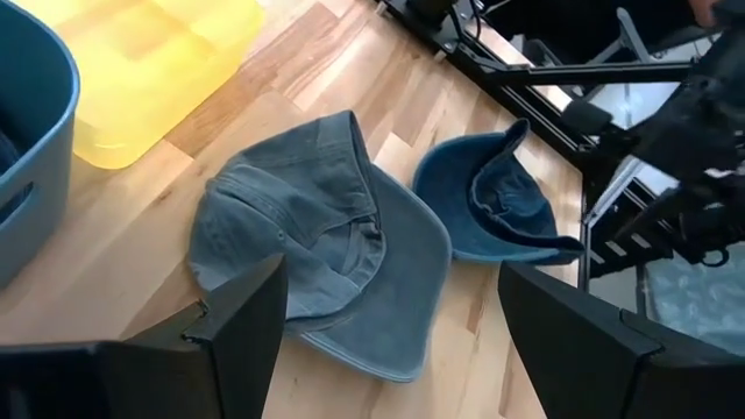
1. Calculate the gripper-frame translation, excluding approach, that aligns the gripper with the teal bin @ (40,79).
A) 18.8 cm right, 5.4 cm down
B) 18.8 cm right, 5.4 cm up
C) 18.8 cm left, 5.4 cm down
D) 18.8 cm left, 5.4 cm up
D)
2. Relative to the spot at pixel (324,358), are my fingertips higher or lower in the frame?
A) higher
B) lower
A)
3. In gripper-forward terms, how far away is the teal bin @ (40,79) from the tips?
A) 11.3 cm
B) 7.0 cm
A)
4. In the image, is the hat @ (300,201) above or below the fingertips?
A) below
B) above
B)
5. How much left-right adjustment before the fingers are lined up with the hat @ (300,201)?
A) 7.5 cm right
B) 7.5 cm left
B)
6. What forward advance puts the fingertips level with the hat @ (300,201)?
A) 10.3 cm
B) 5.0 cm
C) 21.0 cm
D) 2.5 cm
C)
